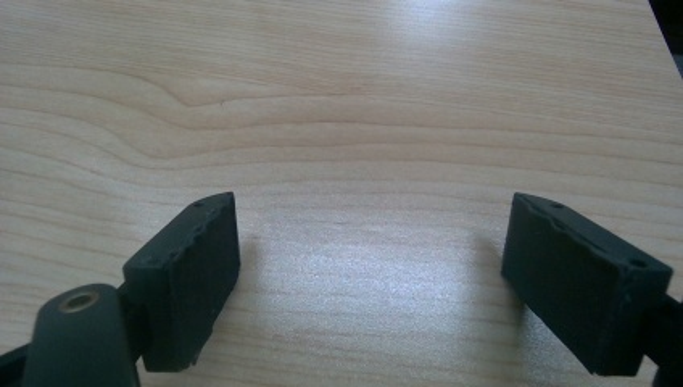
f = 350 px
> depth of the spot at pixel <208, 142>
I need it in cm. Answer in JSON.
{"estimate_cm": 12.8}
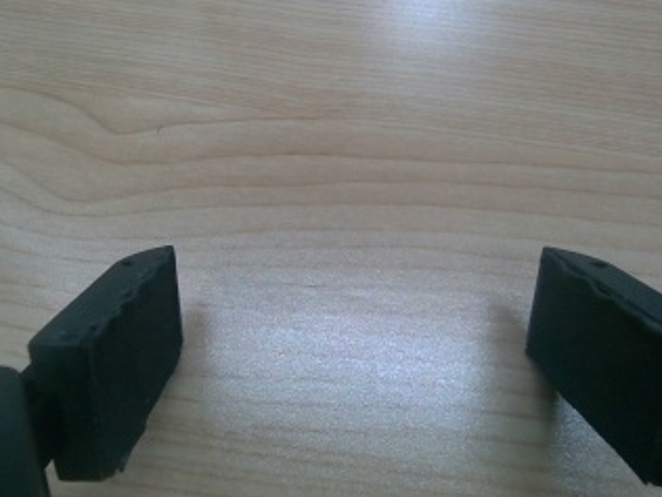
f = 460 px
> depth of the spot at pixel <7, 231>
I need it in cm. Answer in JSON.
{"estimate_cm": 11.7}
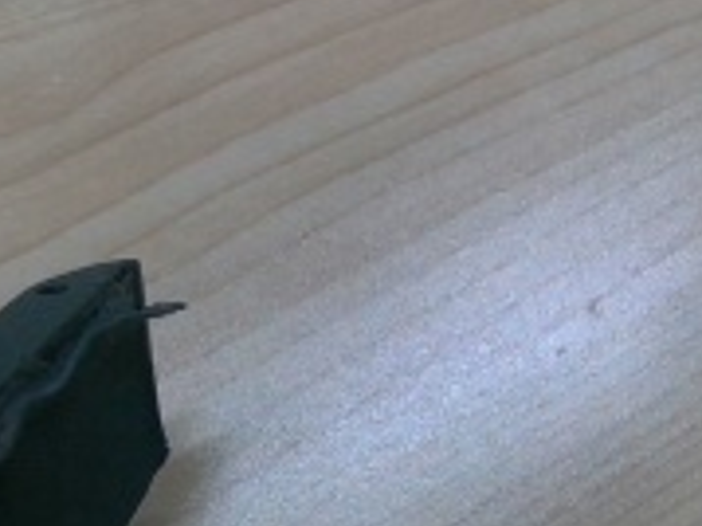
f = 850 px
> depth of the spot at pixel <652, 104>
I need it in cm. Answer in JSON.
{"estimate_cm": 14.9}
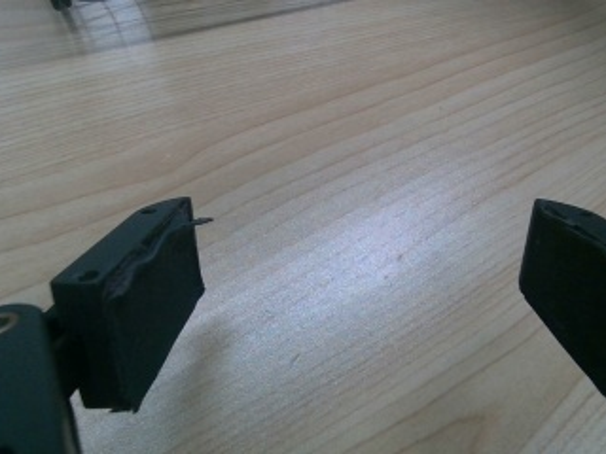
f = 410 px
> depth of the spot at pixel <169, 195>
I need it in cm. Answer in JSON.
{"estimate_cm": 14.8}
